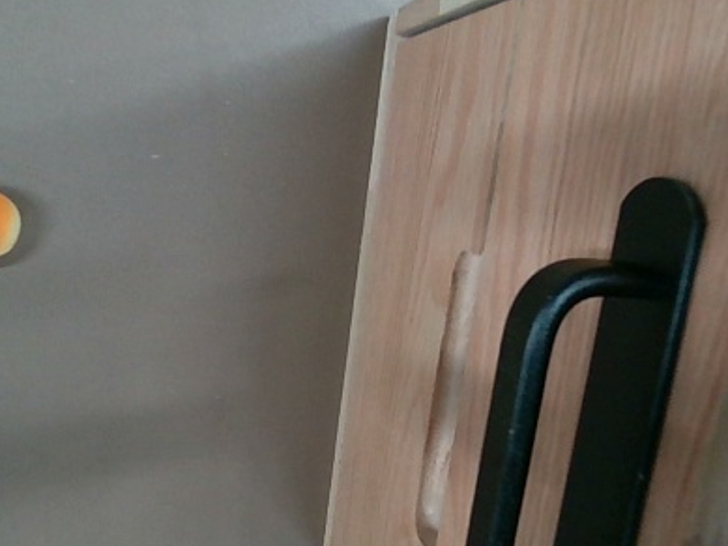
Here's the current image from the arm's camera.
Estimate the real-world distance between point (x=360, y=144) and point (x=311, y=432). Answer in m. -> 0.174
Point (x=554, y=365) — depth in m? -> 0.205
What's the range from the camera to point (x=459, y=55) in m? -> 0.306
